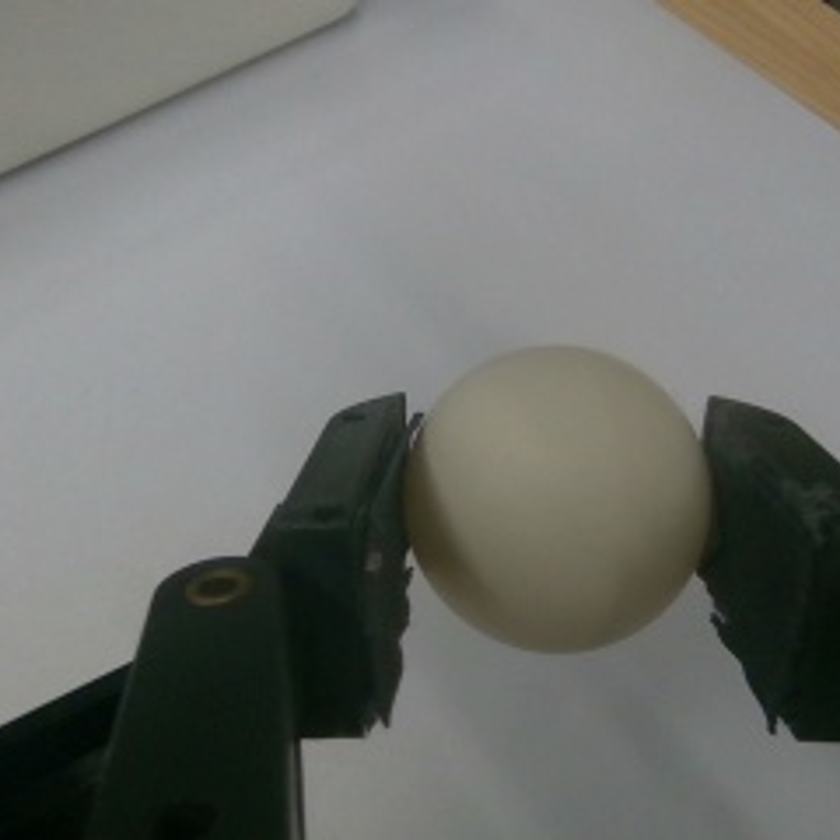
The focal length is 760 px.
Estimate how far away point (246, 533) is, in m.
0.218
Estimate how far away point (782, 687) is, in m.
0.080
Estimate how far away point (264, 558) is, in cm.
7.8
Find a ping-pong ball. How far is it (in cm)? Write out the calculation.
Pixel: (558, 481)
Edges: (407, 498), (708, 498)
Span in pixels = 708 − 407 = 301 px
Real span ≈ 3.7 cm
Depth = focal length × real span / span in pixels = 760 × 3.7 / 301 = 9.3 cm
